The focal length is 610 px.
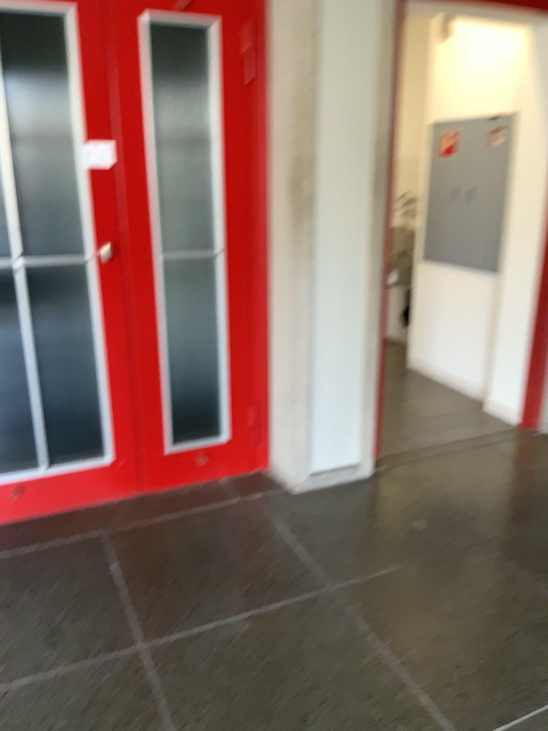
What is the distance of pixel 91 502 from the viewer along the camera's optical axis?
2686 millimetres

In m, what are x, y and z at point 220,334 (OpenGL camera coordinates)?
(-0.25, 0.13, -2.72)

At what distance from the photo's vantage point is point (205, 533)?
8.08ft

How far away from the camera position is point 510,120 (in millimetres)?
3445

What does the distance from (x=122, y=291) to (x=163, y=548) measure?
103 centimetres

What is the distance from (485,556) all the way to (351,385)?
919 millimetres

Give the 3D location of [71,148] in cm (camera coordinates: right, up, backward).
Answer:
(-76, 80, -229)

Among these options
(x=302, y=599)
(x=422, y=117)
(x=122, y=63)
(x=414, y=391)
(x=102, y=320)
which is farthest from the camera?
(x=422, y=117)

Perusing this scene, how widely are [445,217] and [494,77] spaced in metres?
0.86

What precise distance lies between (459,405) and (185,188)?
87.5 inches

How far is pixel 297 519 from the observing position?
8.45 ft

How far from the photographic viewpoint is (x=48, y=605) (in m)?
2.06

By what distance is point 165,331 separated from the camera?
2.60 metres

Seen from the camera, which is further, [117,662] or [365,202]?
[365,202]

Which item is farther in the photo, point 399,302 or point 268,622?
point 399,302

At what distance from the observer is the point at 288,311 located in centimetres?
262

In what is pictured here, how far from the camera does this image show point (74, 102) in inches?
87.8

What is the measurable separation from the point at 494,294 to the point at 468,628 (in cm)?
227

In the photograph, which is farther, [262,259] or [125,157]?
[262,259]

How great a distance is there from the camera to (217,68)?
7.86ft

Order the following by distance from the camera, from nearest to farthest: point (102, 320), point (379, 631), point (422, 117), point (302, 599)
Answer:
point (379, 631) < point (302, 599) < point (102, 320) < point (422, 117)

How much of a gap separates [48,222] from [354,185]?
1227 millimetres

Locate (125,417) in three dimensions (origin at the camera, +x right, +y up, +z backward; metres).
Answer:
(-0.65, -0.23, -2.65)
